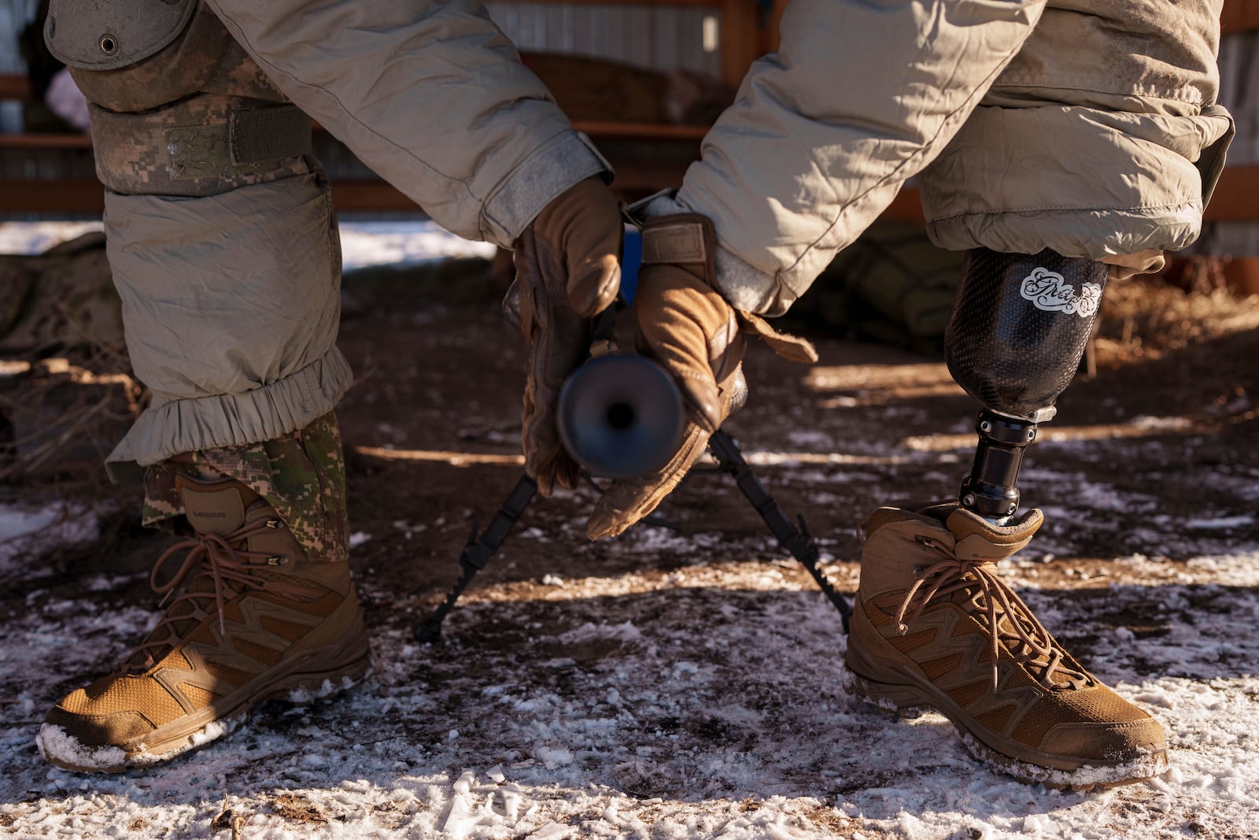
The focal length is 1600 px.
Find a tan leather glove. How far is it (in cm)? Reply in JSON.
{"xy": [686, 355], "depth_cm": 108.1}
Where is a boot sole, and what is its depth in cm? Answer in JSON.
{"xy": [222, 713], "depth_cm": 121.6}
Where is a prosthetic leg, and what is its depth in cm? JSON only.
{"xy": [963, 544], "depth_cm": 122.0}
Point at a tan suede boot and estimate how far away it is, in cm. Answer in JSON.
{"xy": [218, 642], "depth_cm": 124.5}
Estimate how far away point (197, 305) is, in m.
1.228
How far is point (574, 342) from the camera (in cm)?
112.0
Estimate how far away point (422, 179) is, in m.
1.143
